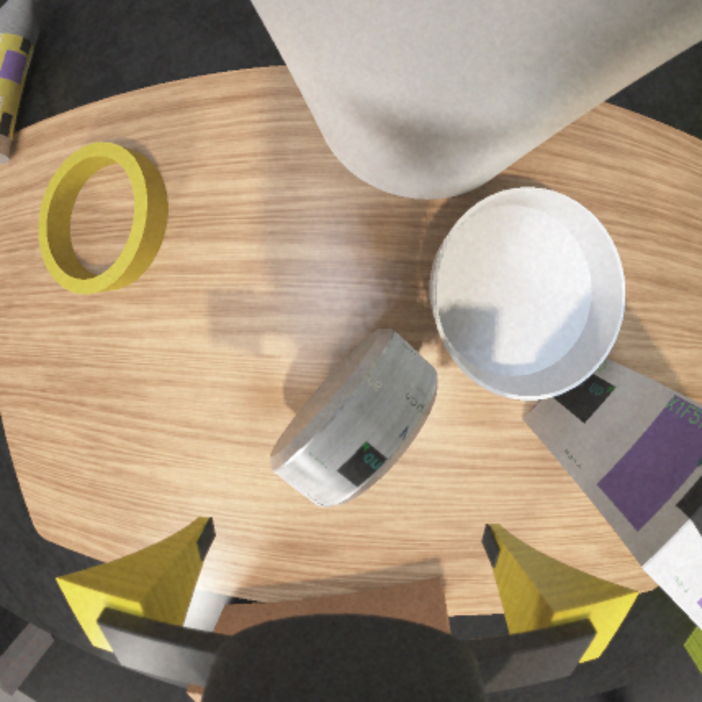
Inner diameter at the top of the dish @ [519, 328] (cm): 9.9
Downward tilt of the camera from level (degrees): 77
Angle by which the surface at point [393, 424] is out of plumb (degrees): 61
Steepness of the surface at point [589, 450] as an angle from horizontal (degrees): 90
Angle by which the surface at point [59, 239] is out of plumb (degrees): 0
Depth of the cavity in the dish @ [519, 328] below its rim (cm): 2.9
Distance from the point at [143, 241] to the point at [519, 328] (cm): 21.4
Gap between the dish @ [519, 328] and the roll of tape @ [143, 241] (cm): 15.5
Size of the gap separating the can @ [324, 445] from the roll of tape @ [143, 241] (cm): 12.7
